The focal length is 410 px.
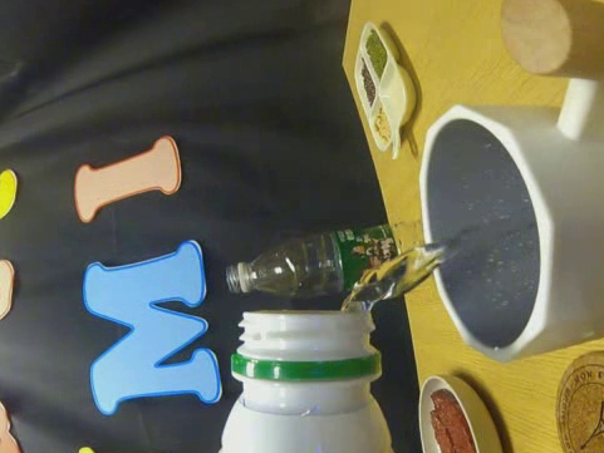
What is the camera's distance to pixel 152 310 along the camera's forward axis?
0.73m

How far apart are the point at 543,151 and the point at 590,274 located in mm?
34

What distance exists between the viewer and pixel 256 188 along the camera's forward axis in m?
0.79

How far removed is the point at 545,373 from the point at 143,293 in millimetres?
696

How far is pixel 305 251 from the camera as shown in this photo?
0.40 meters

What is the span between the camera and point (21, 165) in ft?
2.82

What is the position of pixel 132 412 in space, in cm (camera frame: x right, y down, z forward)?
(-33.5, 38.9, 66.6)

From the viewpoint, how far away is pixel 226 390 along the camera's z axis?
2.204 feet

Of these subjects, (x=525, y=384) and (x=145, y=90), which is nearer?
(x=525, y=384)

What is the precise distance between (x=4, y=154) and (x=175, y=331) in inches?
29.05

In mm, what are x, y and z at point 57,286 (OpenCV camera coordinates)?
(-521, 115, 762)

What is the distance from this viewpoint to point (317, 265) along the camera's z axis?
384 mm

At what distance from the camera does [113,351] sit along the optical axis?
708mm

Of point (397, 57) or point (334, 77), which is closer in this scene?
point (397, 57)

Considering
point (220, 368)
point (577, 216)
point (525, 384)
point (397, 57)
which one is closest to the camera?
point (577, 216)

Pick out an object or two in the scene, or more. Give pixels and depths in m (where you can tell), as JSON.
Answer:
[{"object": "white cup", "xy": [589, 235], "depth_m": 0.077}, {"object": "small dish", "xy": [461, 448]}]

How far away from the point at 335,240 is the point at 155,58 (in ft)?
2.46

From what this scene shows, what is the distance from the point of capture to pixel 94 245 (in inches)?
30.79
